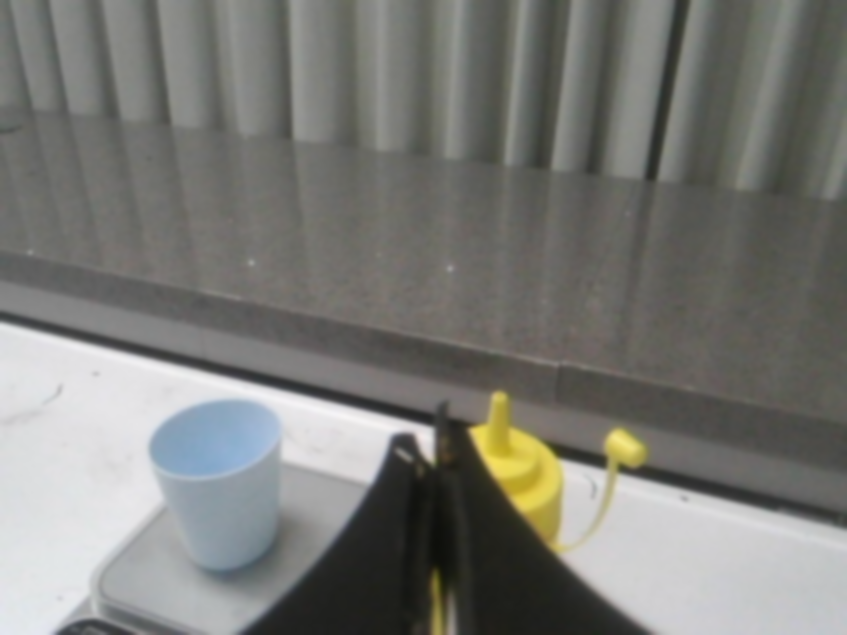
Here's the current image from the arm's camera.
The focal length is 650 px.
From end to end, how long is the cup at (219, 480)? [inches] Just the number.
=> 4.0
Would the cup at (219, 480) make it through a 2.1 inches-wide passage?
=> No.
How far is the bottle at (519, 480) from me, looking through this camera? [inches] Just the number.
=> 11.1
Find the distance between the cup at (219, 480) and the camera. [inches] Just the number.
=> 14.0
